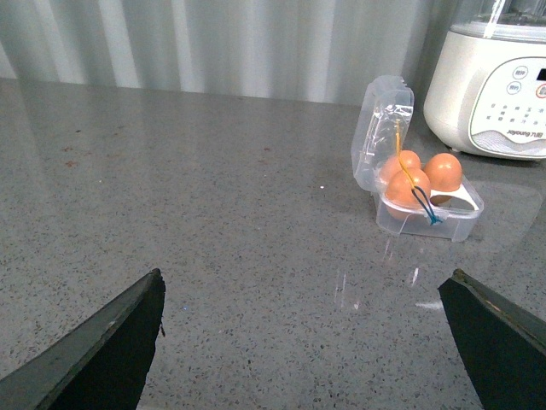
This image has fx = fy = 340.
Q1. Give me the depth of the spot at (46, 377). Answer in cm.
A1. The spot at (46, 377) appears at a camera distance of 6.0 centimeters.

Q2. Guess how far the spot at (119, 114) is from the lens. Answer in cm.
A2. By my estimate, the spot at (119, 114) is 62.0 centimeters from the camera.

Q3. Which lies at the greater depth: the spot at (429, 164) or the spot at (183, 38)?
A3. Between the spot at (429, 164) and the spot at (183, 38), the one lying at greater depth is the spot at (183, 38).

Q4. which one is more distant the spot at (14, 327) or the spot at (543, 215)
A4. Of the spot at (14, 327) and the spot at (543, 215), the camera is farther from the spot at (543, 215).

Q5. what depth is the spot at (449, 187) at
Answer in cm.
A5. The camera sees the spot at (449, 187) at a depth of 35.6 centimeters.

